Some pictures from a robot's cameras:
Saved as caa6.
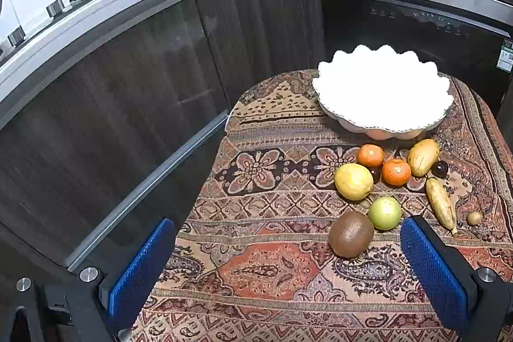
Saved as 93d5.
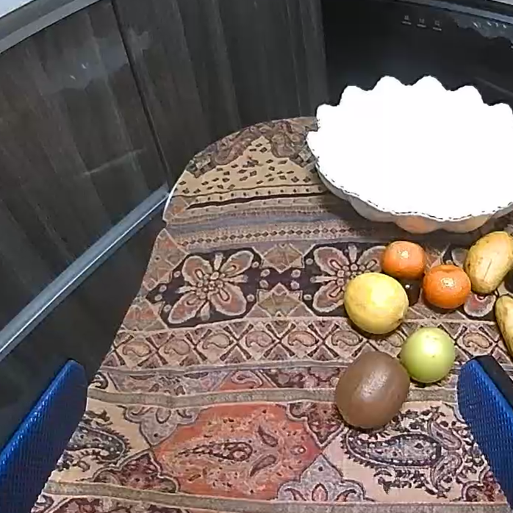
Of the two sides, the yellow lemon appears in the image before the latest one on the right.
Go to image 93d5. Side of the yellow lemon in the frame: right.
